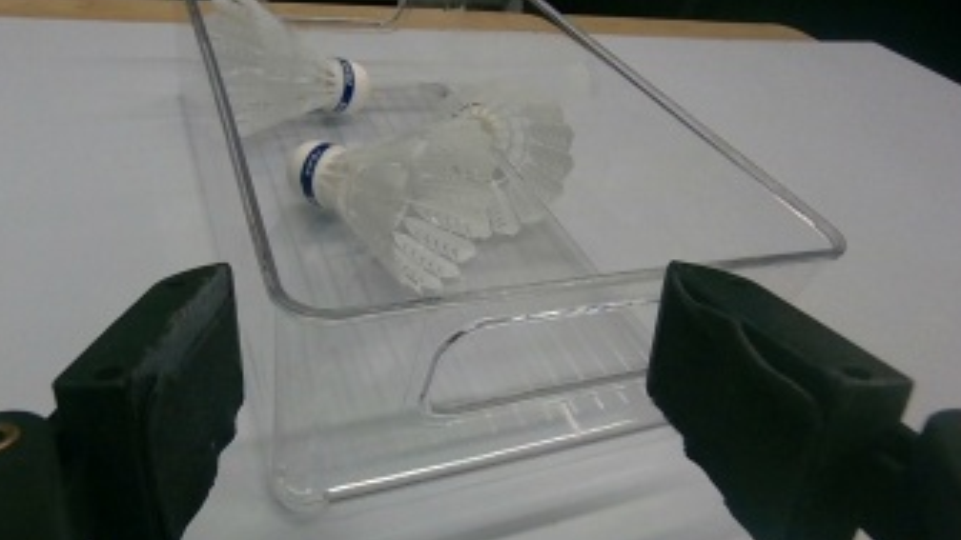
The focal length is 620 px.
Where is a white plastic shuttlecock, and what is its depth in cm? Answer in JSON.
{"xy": [427, 192], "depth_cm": 25.5}
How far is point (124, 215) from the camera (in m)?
0.25
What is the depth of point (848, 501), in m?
0.07
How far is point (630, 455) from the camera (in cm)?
20.5
